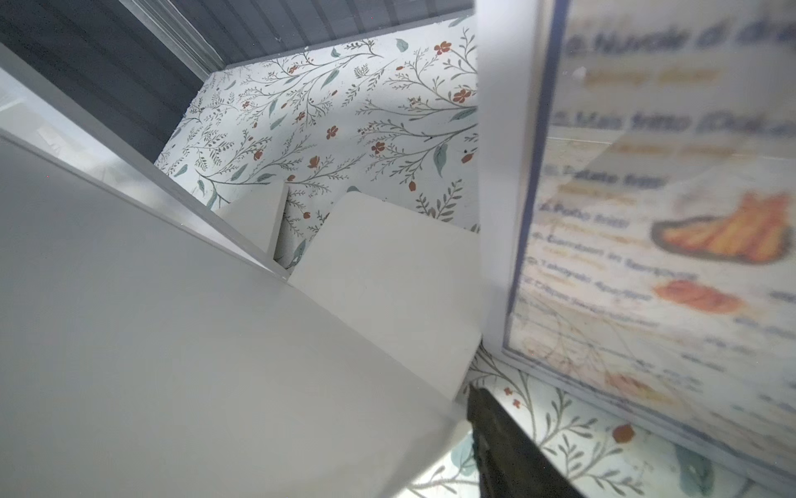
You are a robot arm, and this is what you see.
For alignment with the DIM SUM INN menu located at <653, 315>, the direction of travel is right.
